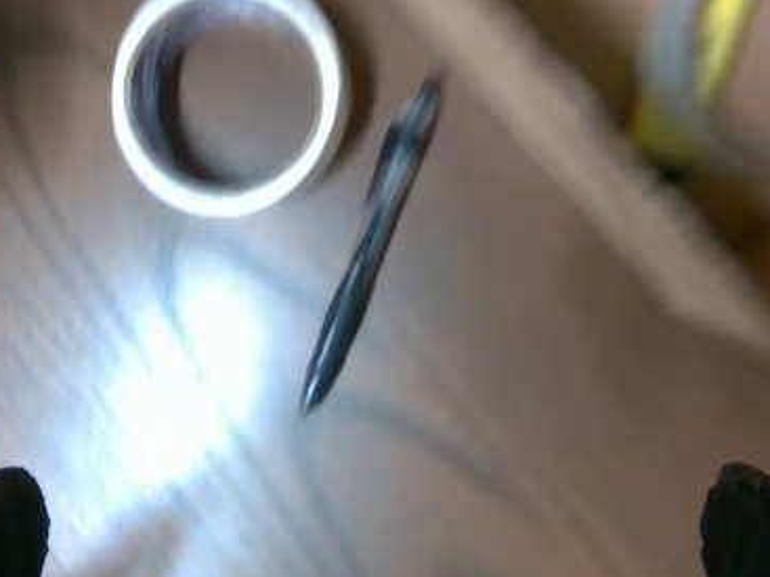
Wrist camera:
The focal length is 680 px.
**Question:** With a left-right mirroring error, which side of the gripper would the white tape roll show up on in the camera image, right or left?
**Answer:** right

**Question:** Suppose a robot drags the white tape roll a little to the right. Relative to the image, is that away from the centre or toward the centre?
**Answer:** toward the centre

